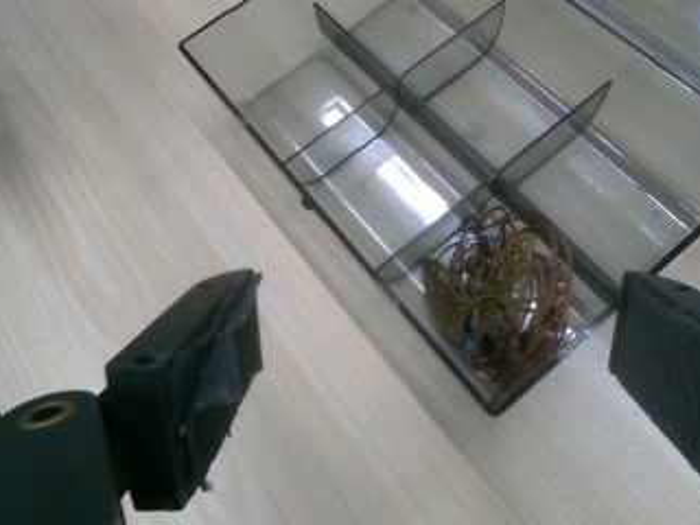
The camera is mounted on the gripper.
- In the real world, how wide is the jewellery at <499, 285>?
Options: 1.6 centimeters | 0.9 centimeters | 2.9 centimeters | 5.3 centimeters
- 5.3 centimeters
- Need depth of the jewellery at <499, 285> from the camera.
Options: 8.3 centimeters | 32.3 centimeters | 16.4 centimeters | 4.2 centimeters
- 16.4 centimeters
